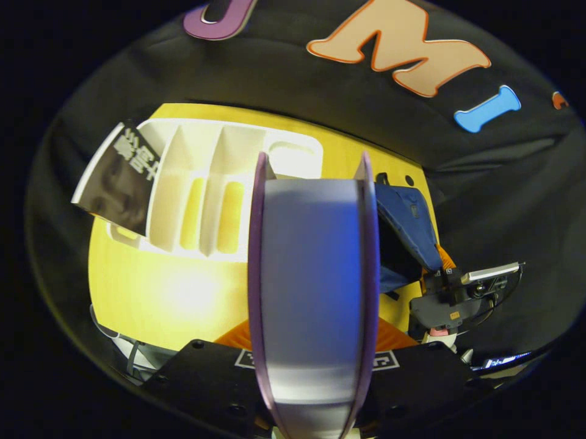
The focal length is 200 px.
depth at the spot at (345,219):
2.9 inches
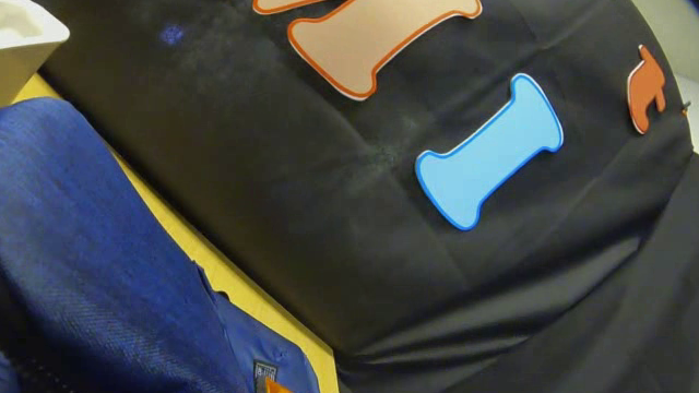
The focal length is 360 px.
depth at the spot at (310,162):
19.8 inches
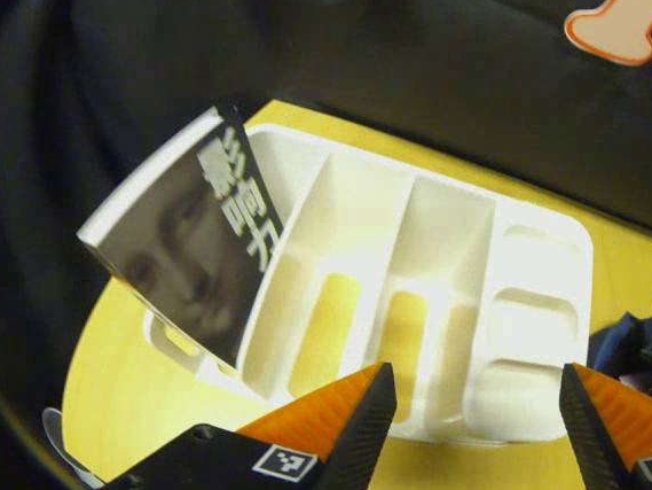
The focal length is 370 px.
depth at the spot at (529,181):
21.7 inches
